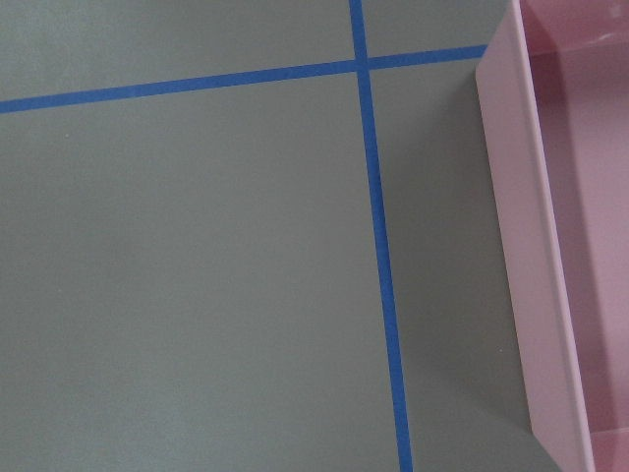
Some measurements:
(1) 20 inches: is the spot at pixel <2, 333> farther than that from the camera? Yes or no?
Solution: No
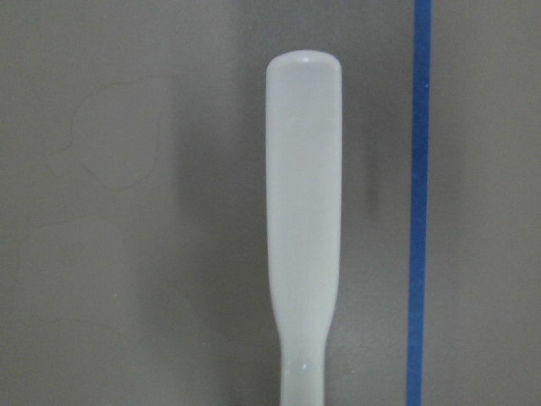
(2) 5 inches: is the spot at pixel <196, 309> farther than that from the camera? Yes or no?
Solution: Yes
